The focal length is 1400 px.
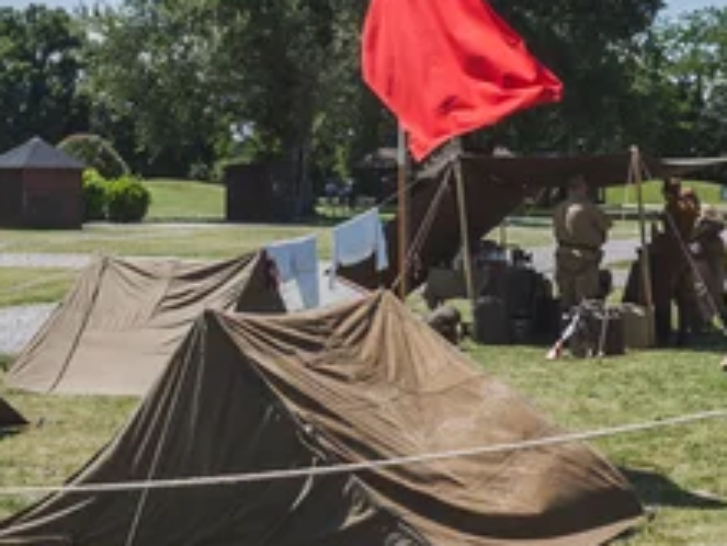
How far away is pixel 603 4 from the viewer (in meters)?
50.5

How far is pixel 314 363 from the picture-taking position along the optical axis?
317 inches

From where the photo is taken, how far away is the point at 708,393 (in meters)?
13.1

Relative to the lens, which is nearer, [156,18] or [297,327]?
[297,327]

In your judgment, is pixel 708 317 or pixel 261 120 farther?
pixel 261 120

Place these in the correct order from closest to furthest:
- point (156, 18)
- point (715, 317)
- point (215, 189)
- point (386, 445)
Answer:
1. point (386, 445)
2. point (715, 317)
3. point (156, 18)
4. point (215, 189)

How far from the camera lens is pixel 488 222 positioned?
1901 centimetres

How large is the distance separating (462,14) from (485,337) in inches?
220

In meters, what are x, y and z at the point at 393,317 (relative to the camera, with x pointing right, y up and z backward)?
(0.19, -0.28, -8.87)

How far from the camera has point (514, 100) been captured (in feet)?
39.9

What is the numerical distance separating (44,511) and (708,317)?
11740mm

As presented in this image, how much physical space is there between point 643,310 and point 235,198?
111 feet

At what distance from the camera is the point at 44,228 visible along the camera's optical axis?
42.8 meters

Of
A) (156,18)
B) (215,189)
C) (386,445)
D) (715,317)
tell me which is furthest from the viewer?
(215,189)

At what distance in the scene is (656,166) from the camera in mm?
16788

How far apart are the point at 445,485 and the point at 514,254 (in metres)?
11.4

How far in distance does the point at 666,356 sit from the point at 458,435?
8.28 meters

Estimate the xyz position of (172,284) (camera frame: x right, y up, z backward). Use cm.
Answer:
(-189, -11, -1392)

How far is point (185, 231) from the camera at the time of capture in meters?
41.4

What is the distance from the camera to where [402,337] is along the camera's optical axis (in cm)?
875

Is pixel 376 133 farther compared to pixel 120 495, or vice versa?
pixel 376 133

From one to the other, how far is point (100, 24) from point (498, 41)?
125 feet

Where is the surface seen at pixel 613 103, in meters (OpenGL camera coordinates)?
(9.31, 6.31, -51.45)
